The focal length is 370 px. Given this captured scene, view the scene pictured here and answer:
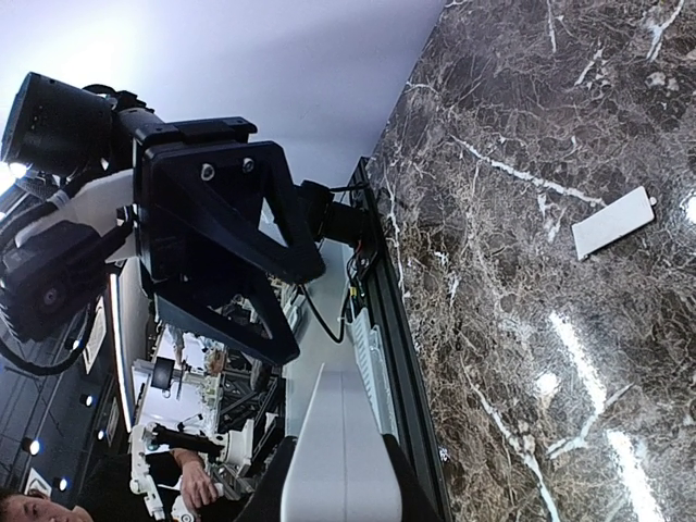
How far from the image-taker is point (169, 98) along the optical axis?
641mm

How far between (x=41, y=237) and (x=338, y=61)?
0.628 meters

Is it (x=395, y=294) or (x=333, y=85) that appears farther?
(x=333, y=85)

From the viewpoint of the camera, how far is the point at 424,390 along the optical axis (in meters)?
0.344

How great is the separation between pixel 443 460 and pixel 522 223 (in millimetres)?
212

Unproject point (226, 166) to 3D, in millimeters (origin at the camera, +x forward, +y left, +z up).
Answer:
(156, 49, 42)

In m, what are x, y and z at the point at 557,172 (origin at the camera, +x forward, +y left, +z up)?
(0.246, -0.168, 0.068)

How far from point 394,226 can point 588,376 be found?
369 millimetres

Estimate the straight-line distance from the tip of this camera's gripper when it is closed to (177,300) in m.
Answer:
0.120

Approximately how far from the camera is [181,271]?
0.184 m

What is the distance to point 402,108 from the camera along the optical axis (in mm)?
602

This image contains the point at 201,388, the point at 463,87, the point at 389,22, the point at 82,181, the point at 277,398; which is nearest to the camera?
the point at 82,181

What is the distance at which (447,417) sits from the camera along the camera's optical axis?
299mm

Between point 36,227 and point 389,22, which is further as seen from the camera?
point 389,22

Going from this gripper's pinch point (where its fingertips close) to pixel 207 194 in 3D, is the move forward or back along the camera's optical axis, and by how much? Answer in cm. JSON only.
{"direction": "forward", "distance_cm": 4.6}

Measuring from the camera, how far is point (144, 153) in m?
0.143

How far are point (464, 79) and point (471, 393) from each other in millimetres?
366

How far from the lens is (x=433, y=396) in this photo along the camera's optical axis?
329 mm

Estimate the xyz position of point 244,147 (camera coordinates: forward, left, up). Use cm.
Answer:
(16.0, 4.2, 5.2)

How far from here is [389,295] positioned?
47.5cm

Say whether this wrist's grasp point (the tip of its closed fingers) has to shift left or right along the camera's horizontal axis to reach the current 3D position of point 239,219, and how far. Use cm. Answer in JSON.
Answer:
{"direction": "left", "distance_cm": 3.8}

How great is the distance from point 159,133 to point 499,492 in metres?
0.301

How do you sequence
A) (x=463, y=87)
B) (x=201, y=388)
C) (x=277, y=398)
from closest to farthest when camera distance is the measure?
(x=463, y=87) → (x=277, y=398) → (x=201, y=388)

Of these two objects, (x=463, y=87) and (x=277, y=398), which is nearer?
(x=463, y=87)

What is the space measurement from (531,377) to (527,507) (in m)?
0.090

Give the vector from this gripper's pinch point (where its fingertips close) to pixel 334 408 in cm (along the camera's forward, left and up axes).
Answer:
(0.5, 0.1, 1.1)

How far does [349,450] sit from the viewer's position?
0.241 ft
